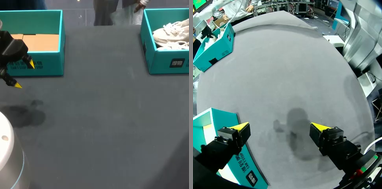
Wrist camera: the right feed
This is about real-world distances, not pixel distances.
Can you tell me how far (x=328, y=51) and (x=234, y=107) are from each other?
55.7 cm

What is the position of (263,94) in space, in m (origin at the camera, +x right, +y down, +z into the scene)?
(-0.094, 0.001, 0.314)

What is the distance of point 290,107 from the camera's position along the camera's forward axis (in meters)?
0.30

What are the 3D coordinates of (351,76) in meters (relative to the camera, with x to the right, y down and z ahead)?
(0.342, -0.096, 0.339)

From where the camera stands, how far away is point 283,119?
0.29m

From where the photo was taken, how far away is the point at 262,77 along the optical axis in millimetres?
337

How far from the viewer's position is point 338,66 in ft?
1.17

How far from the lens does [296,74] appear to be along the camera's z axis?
33.9cm

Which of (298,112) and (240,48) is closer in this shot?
(298,112)

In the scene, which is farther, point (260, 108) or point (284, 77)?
point (284, 77)

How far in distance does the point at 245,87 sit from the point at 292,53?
0.27 meters

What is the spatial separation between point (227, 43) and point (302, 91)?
1.701ft

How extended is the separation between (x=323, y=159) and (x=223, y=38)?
0.76 m

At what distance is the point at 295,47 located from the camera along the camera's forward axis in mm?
390

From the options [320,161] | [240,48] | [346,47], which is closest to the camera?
[320,161]

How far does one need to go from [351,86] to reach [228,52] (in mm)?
734

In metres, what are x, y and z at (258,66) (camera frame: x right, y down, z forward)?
(-0.134, -0.131, 0.356)

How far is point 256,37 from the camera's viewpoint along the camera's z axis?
1.423 feet

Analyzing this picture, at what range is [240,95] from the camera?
31.4 cm

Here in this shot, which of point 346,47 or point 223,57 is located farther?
point 346,47

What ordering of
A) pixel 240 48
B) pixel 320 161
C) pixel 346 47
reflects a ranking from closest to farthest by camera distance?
1. pixel 320 161
2. pixel 240 48
3. pixel 346 47

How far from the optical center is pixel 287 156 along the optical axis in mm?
243

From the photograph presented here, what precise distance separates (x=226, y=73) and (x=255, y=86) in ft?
0.71
